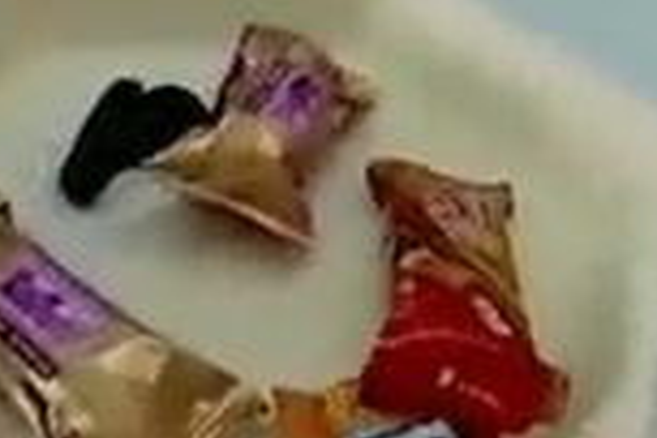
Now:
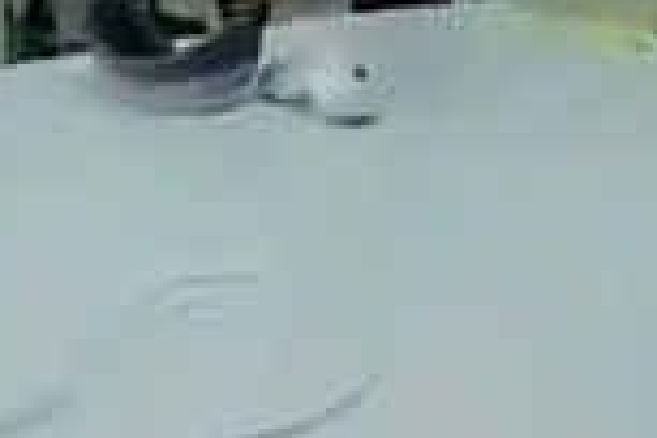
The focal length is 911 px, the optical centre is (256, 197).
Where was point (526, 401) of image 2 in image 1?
out of view
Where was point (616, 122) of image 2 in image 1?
out of view
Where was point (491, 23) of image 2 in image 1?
out of view
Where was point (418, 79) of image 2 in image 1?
out of view
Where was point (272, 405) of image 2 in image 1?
out of view
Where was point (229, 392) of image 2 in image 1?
out of view
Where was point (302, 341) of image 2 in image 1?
out of view
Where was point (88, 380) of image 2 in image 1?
out of view
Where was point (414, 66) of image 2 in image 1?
out of view
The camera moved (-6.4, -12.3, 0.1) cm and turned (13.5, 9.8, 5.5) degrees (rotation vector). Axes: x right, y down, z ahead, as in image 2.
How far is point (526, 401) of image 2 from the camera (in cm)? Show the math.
In image 1: out of view, so can't triangulate
Estimated depth ≈ 41.2 cm
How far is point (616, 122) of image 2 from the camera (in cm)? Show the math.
In image 1: out of view, so can't triangulate
Estimated depth ≈ 80.0 cm
